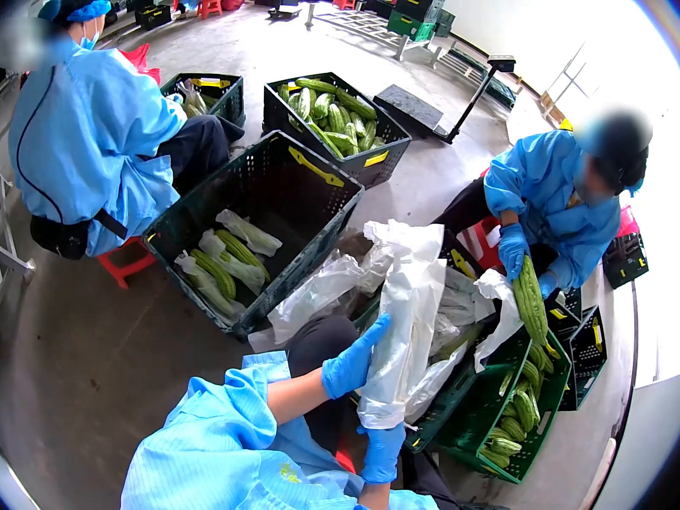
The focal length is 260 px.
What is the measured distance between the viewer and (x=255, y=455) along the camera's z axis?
0.664 ft

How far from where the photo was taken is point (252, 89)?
1.486 meters

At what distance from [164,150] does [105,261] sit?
52.5 centimetres

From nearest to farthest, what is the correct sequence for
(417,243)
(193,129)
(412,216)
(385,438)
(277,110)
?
(385,438) → (417,243) → (193,129) → (277,110) → (412,216)

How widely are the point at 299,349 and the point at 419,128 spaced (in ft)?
5.000

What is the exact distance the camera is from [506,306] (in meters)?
0.548

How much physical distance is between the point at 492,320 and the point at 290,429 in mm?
851

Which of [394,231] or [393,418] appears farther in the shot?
[394,231]

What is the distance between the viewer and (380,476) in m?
0.309

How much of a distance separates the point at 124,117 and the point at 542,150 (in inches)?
43.04

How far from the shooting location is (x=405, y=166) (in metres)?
1.346

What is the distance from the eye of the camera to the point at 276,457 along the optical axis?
23.8 cm

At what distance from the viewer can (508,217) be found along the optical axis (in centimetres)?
65.7

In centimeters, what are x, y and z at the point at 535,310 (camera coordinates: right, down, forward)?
(48.5, 13.2, 50.2)

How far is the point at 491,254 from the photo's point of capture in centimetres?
108.9

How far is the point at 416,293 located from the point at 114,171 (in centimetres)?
70.0

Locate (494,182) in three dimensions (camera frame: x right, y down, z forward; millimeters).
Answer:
(484, -225, 694)

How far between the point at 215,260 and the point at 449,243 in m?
0.828

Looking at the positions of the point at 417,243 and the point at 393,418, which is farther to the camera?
the point at 417,243

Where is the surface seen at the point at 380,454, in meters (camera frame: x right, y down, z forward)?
(0.072, 0.319, 0.330)

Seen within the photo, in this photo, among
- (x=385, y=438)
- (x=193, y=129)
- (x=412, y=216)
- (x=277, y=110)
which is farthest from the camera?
(x=412, y=216)

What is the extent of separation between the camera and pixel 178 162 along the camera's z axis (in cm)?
61.1

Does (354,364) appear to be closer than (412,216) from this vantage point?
Yes
